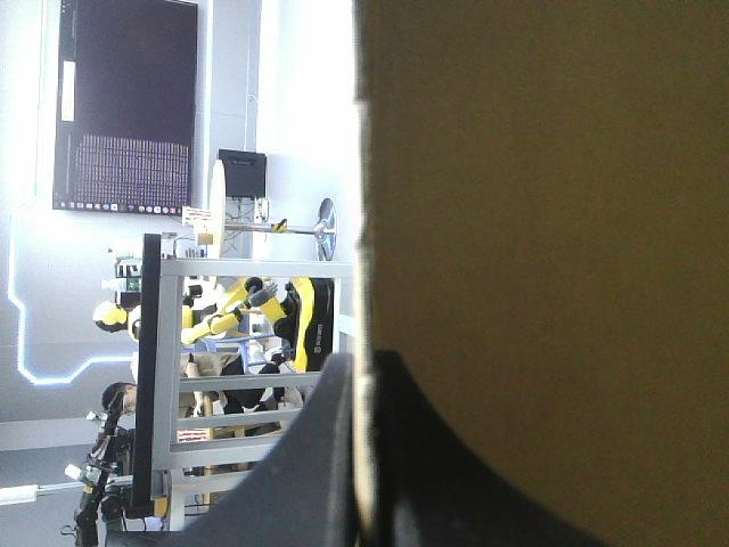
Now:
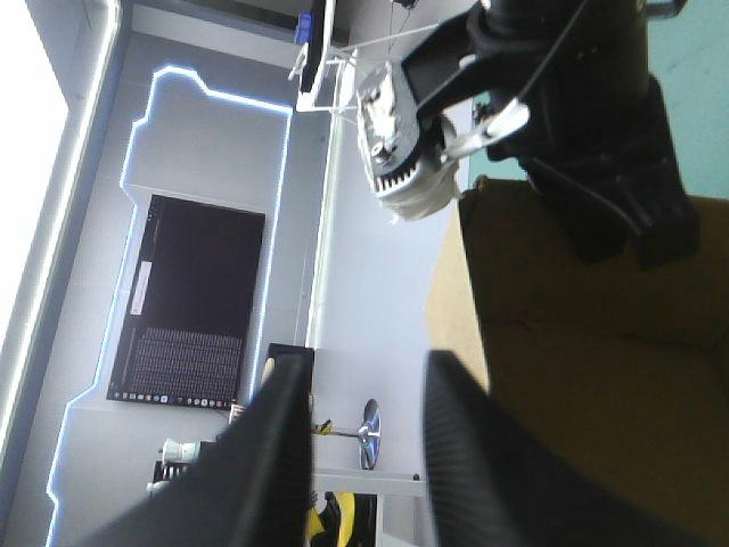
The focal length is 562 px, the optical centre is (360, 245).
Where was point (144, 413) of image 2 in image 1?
[95, 221]
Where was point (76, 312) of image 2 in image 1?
[1, 119]
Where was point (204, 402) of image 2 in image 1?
[157, 210]
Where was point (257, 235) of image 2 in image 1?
[192, 29]
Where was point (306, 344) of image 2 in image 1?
[258, 150]
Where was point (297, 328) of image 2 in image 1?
[247, 133]
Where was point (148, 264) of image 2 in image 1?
[71, 65]
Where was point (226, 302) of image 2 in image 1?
[166, 106]
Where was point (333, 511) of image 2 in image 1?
[293, 299]
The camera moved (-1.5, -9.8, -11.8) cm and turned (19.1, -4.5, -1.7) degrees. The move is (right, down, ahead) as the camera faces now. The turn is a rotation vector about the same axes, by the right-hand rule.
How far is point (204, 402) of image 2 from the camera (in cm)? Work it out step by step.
Same point in image 1: (157, 210)
Lens distortion: small
Corrected for the turn = (157, 210) rotated by (-19.1, 4.5, 1.7) degrees = (198, 394)
Shift in y = 394 − 402 = -8 px, too small to triangulate
Depth ≈ 531.7 cm
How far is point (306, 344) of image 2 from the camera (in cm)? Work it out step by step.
Same point in image 1: (258, 150)
Lens distortion: small
Corrected for the turn = (258, 150) rotated by (-19.1, 4.5, 1.7) degrees = (304, 337)
Shift in y = 337 − 344 = -7 px, too small to triangulate
Depth ≈ 557.1 cm
